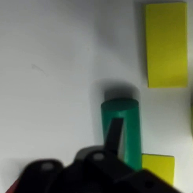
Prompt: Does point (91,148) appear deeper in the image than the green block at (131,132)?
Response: No

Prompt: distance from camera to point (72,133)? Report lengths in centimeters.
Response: Approx. 24.6 cm

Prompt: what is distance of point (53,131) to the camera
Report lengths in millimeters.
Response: Approx. 249 mm

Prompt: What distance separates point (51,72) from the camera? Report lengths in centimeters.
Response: Approx. 23.2 cm

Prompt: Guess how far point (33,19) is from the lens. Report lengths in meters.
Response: Approx. 0.222 m

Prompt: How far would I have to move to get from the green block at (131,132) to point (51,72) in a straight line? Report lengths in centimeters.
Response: Approx. 8.0 cm

